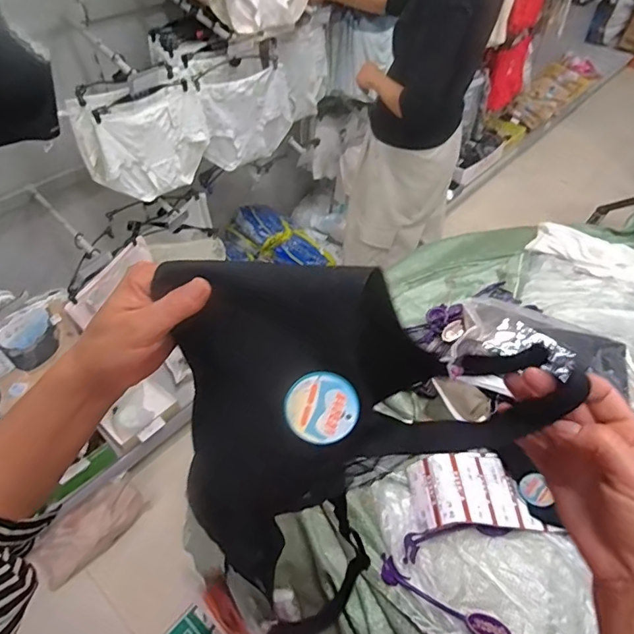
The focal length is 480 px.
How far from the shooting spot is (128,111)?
1.241m

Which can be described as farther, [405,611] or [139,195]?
[139,195]

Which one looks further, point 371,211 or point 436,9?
point 371,211

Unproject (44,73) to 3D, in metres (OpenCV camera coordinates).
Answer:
(-0.570, -0.509, 0.995)

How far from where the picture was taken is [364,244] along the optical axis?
1553mm

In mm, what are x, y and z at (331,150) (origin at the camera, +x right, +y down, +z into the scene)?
(62, -723, 2068)

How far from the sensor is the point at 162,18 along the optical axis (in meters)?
1.524

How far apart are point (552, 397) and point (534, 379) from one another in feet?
0.075

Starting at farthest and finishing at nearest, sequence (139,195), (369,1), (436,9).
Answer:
(369,1) → (139,195) → (436,9)

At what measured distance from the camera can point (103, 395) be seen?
34.6cm

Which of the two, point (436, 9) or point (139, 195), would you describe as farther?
point (139, 195)

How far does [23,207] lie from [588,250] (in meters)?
1.513

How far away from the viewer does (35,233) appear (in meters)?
1.480

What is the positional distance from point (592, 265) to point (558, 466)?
2.501ft

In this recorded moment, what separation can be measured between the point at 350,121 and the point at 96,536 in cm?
189.8

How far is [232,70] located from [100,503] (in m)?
1.445

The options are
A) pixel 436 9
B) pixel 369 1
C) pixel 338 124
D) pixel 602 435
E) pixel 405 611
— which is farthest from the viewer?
pixel 338 124

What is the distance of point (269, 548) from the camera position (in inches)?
18.14

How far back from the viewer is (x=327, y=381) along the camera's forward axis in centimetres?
29.5

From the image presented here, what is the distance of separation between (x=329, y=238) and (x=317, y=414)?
2.109 metres

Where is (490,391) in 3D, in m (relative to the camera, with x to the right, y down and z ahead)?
(0.118, 0.051, 0.325)

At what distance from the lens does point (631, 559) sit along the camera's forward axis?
280 millimetres

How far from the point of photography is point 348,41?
175.3 cm
